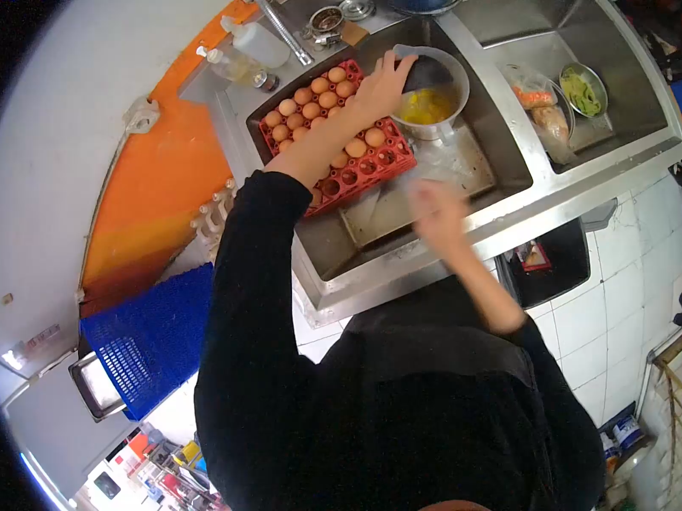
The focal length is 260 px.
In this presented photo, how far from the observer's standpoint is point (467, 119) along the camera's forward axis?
0.629 metres

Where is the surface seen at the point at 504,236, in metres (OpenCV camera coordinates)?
(0.295, -0.036, 0.409)

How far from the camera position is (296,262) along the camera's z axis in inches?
23.14

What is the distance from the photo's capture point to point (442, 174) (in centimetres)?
72.3

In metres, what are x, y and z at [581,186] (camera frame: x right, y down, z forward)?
(0.490, -0.154, 0.359)

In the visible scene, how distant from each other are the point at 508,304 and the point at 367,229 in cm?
53.8

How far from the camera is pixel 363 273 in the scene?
0.553 metres

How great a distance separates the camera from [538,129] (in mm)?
468

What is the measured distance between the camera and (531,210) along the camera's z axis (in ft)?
1.342

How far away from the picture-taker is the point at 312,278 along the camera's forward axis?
1.921 ft

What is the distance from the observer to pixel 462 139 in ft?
2.179

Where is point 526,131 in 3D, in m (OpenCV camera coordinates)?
(0.344, -0.245, 0.366)

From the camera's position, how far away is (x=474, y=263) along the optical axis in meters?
0.372

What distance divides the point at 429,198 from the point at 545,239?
0.592m
